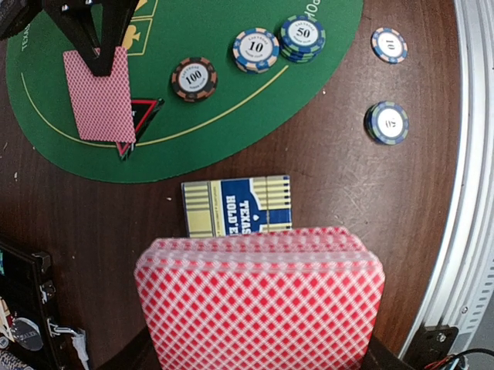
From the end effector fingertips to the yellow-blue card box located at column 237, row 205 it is 12.9 centimeters.
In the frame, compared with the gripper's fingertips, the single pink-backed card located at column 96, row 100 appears higher.
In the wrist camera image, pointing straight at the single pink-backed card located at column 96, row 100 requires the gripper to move up.
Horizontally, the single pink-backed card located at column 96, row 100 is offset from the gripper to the left.
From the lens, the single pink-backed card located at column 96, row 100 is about 18.3 centimeters away.
